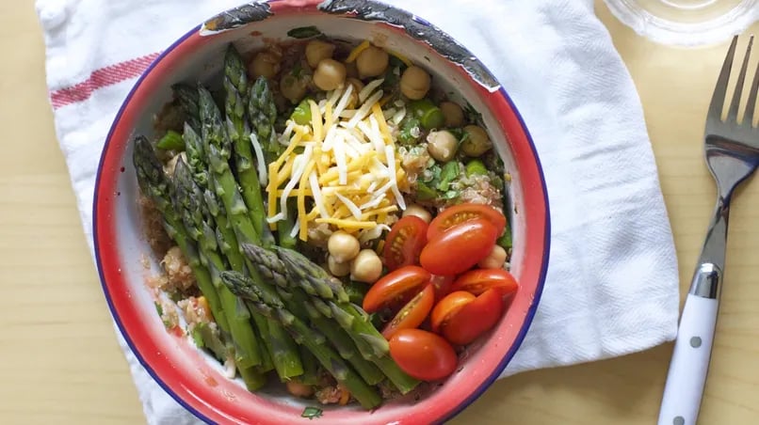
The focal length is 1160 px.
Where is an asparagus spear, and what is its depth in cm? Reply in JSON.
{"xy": [240, 218], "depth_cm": 47.8}
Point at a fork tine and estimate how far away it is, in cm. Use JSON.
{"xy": [739, 85], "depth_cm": 50.2}
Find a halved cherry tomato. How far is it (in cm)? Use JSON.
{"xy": [459, 247], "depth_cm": 45.7}
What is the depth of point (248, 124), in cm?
48.6
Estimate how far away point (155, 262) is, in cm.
49.3
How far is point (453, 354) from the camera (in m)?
0.47
